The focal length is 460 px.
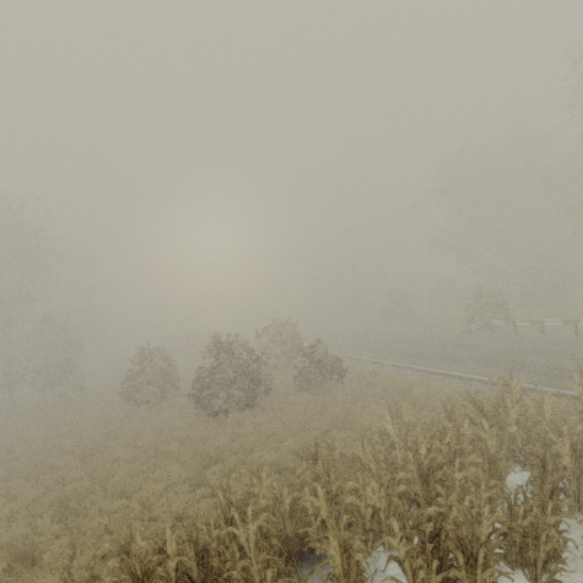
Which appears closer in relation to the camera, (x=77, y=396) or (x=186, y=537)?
(x=186, y=537)

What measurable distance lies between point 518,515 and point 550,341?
18003 millimetres

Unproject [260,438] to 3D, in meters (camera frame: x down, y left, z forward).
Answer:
(5.32, 1.15, 16.06)

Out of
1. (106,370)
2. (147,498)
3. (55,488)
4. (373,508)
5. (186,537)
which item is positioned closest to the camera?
(186,537)

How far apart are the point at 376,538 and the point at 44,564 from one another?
7.24m

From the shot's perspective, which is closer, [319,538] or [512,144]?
[319,538]

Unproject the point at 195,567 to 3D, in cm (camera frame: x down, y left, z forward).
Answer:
(431, 150, 666)

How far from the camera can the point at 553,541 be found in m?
7.13

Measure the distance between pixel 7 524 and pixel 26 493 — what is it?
4.86ft

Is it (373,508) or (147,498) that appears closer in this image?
(373,508)

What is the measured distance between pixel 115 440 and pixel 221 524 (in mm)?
13745

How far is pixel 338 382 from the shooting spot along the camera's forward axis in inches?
872

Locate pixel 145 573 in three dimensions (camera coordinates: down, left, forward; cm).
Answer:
(420, 216, 627)

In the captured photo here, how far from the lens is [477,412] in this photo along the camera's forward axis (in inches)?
460

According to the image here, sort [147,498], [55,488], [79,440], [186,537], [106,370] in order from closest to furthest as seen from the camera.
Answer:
1. [186,537]
2. [147,498]
3. [55,488]
4. [79,440]
5. [106,370]

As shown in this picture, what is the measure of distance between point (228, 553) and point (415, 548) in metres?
2.96

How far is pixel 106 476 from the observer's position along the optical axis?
14190 millimetres

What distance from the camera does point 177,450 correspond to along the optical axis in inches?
615
